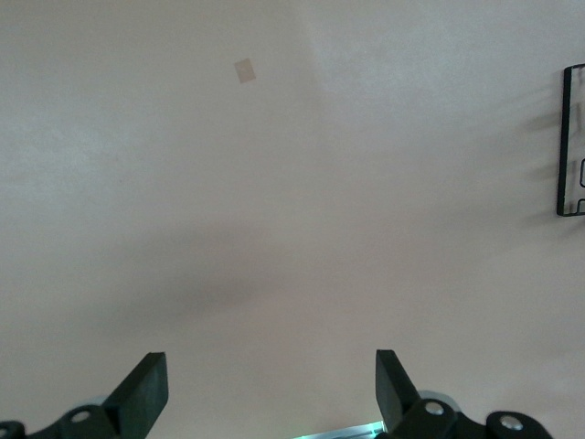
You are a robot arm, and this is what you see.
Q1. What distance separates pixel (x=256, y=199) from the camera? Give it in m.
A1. 0.553

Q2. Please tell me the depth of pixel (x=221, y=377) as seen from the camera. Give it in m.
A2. 0.623

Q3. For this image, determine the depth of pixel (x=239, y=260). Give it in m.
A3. 0.575

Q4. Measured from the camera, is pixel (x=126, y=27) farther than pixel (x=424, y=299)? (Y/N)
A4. N

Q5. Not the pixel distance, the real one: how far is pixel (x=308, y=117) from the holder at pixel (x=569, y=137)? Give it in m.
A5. 0.401

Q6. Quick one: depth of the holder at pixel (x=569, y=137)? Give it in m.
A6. 0.539

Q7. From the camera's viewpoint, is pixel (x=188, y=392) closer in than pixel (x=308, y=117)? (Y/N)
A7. N

